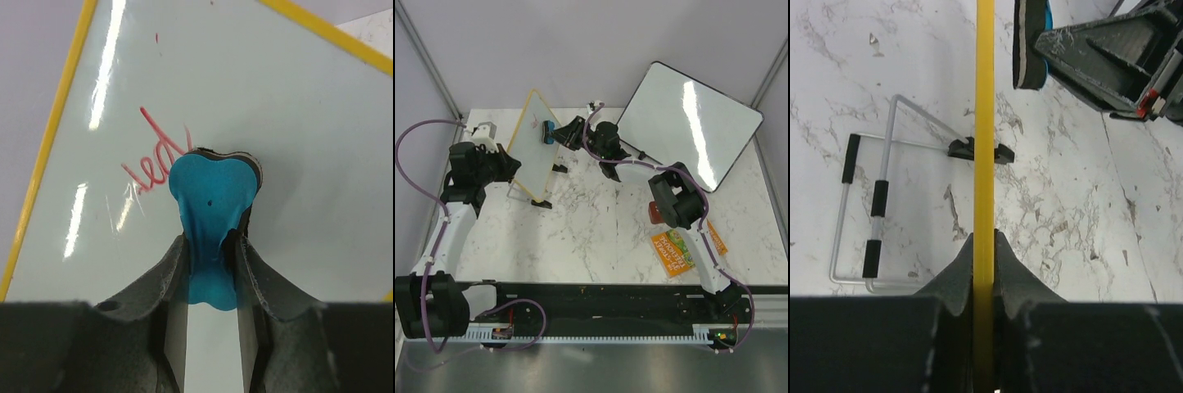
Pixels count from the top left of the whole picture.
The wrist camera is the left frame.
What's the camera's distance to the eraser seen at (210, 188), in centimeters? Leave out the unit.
12.9
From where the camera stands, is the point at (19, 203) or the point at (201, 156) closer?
point at (201, 156)
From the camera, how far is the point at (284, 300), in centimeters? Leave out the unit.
7.6
